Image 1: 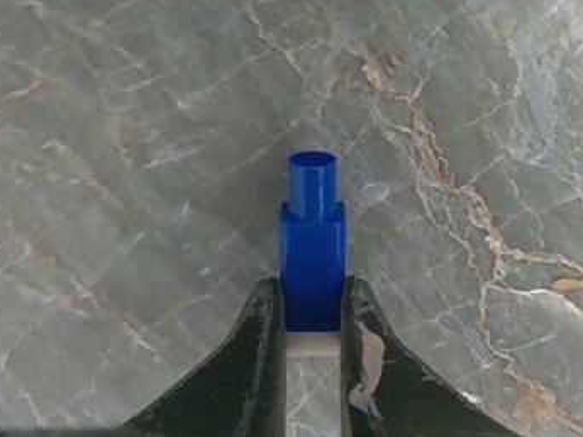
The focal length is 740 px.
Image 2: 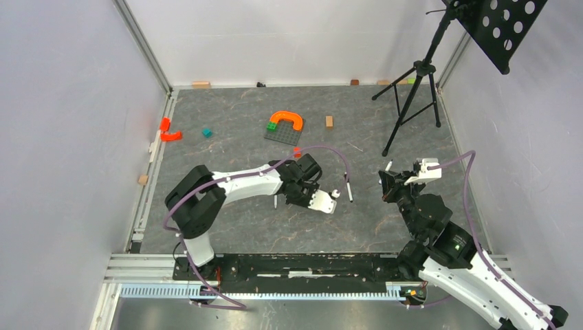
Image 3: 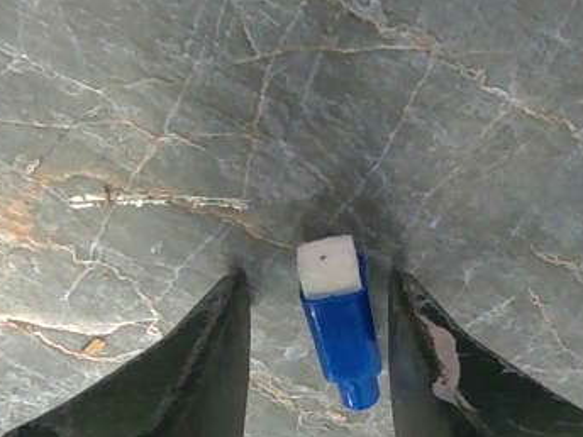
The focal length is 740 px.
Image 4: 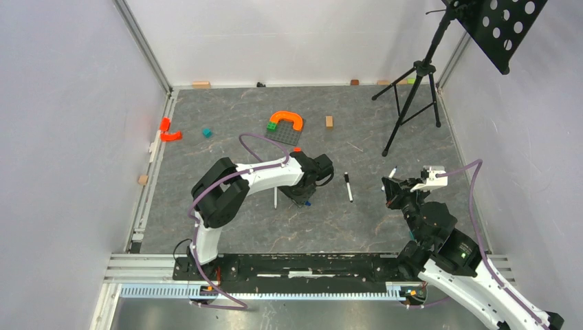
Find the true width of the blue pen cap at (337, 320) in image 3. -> 1.3 cm
